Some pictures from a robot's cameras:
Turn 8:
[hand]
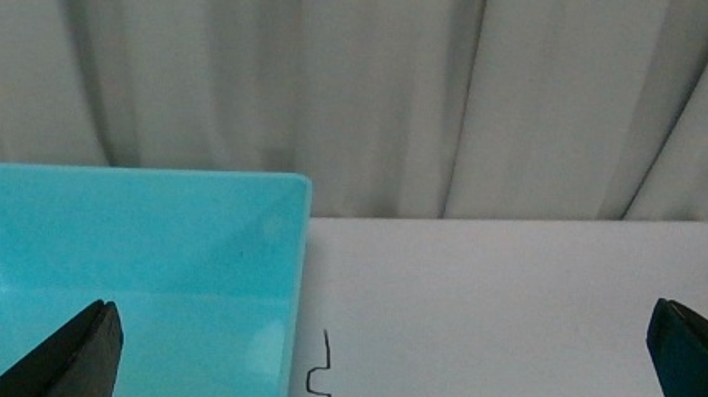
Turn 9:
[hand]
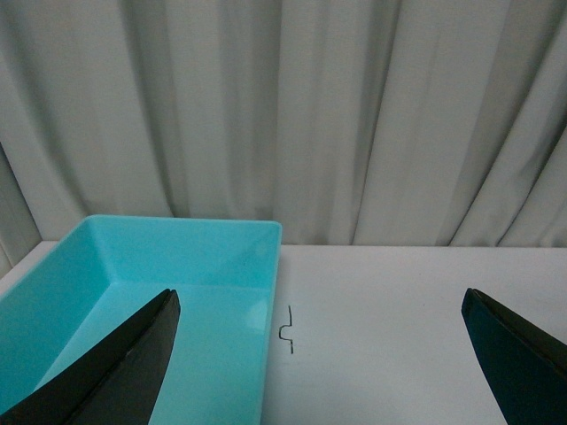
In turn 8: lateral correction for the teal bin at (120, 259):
left
